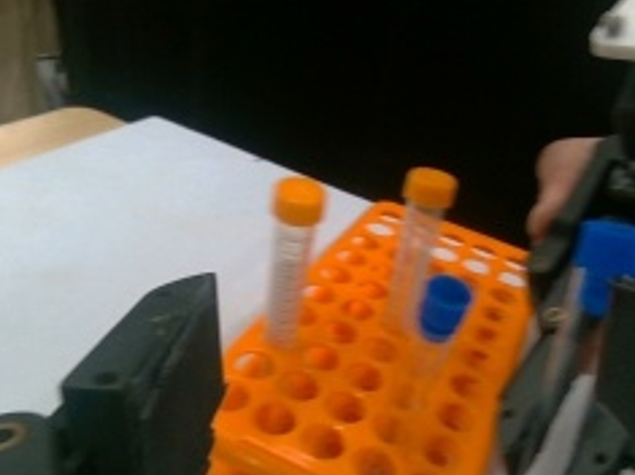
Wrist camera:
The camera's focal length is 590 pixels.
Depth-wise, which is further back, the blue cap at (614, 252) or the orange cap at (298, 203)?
the orange cap
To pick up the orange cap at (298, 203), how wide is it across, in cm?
around 1.9 cm
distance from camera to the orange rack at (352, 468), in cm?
around 22.9 cm
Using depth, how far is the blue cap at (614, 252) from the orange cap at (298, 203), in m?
around 0.125 m
